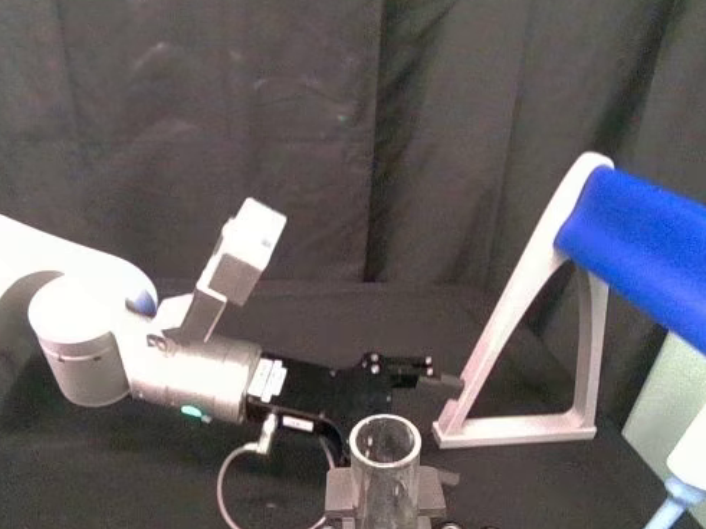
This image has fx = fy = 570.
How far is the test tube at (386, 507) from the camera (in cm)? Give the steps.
True span ≈ 1.7 cm
Edge pixels: (355, 507), (417, 507)
Apparent span = 417 − 355 = 62 px
Depth = focal length × true span / apparent span = 570 × 1.7 / 62 = 15.6 cm
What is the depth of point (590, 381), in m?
0.534
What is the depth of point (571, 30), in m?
0.698
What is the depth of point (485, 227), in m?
0.824
